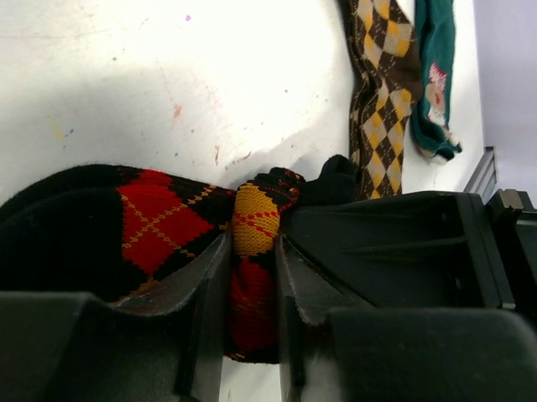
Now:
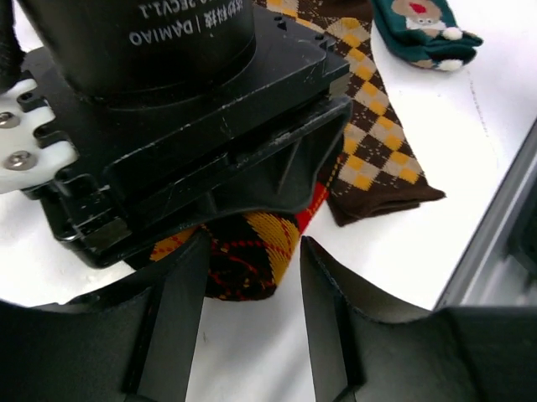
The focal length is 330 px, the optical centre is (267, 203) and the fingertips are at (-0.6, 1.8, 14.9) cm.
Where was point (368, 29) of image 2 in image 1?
[411, 107]
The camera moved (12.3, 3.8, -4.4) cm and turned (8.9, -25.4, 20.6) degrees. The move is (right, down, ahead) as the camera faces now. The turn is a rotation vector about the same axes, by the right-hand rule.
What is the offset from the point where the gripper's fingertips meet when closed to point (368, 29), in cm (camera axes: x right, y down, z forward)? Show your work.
Same point in image 1: (411, 107)
Lens distortion: small
Without the rotation = (411, 107) rotated by (-8.9, 25.4, -20.6) degrees = (570, 51)
Disparity in x = 570 - 368 = 202 px
Pixels from centre = 570 - 267 = 303 px
Depth = (focal length * move right - pixels from centre * move ahead) / disparity = (330 * 12.3 - 303 * (-4.4)) / 202 = (4059 - (-1333.2)) / 202 = 5392.2 / 202 = 26.7 cm
Right of the camera ~ 8.3 cm
Down from the camera ~ -14.3 cm
From the fingertips = (right, down, depth) - fingertips = (8.3, -14.3, 26.7) - (-0.6, 1.8, 14.9) = (8.9, -16.1, 11.8) cm
Is that point where the fingertips would close? no
